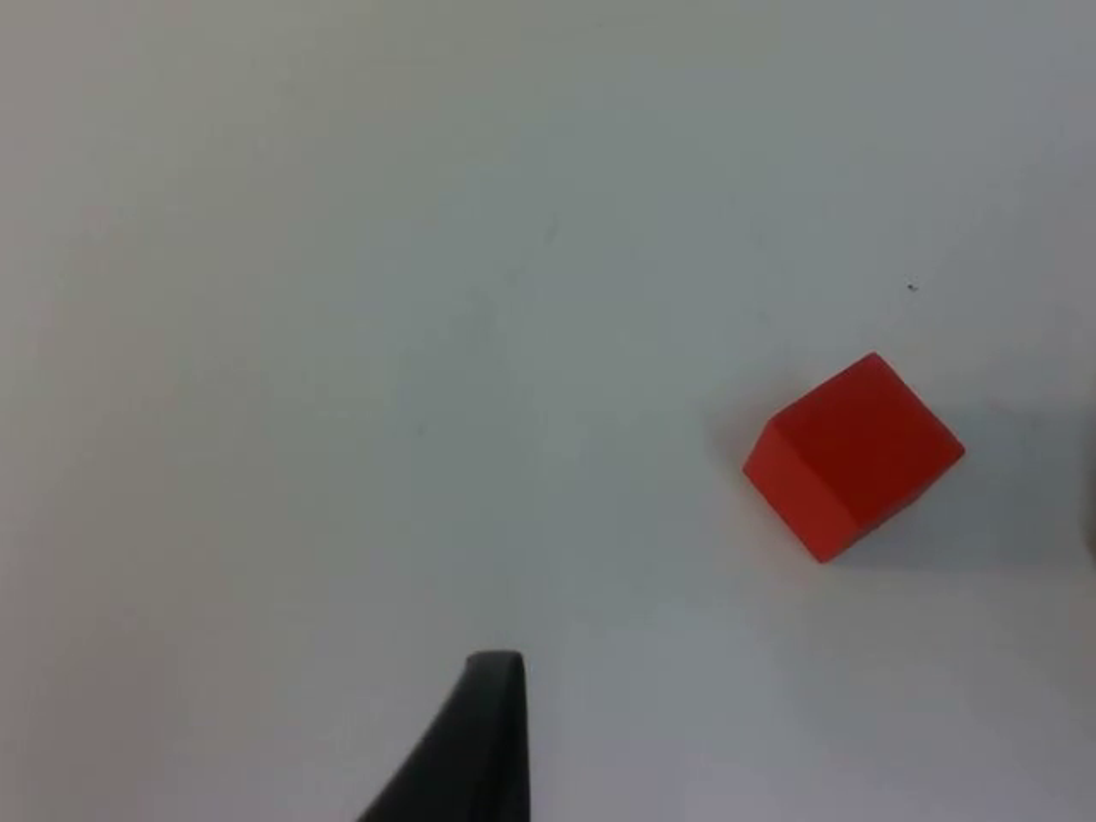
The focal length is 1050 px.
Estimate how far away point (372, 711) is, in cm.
36.7
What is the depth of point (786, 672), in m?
0.378
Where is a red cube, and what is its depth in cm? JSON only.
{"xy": [853, 454], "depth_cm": 36.0}
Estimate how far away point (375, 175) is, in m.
0.466
